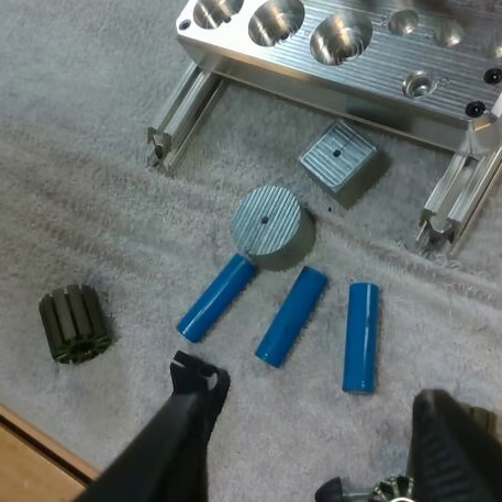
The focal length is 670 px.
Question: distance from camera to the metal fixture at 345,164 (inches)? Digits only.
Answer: 16.6

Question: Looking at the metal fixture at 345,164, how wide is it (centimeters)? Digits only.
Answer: 4.6

